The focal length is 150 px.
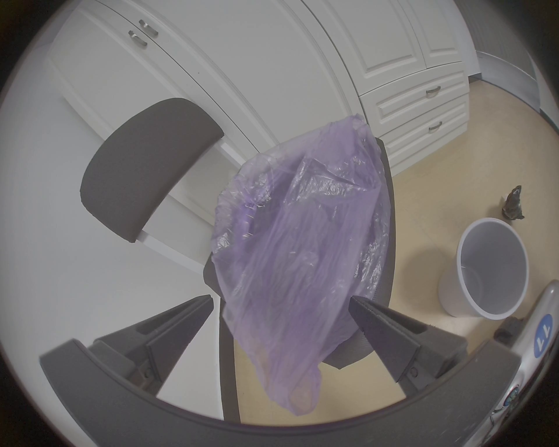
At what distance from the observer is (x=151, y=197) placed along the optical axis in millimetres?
262

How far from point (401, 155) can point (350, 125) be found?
0.544m

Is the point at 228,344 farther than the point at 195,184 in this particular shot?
Yes

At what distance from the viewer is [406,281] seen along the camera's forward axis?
1.320ft

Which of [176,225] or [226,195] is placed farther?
[176,225]

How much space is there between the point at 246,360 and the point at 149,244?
68.4cm

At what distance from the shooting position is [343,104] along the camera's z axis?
39.7cm

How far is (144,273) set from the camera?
0.486m

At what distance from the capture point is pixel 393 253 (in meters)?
0.139

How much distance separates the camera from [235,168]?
20.29 inches

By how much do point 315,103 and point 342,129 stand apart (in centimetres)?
26.1

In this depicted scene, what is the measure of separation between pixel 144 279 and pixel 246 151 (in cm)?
65.5

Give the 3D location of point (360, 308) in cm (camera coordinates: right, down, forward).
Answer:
(4.9, 5.1, 7.7)

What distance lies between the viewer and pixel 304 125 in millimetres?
443

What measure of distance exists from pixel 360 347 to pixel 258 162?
304mm

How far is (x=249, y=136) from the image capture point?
1.471 ft

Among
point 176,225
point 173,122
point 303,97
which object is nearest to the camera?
point 173,122

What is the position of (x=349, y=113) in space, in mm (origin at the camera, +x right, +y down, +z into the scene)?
(242, -384, 419)

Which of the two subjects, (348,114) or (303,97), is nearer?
(303,97)

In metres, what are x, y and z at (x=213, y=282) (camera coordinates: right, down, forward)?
(-0.140, 0.122, 0.292)

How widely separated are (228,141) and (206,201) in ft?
0.915

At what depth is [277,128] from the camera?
442 millimetres

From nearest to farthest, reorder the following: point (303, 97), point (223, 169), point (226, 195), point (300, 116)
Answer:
point (226, 195), point (303, 97), point (300, 116), point (223, 169)
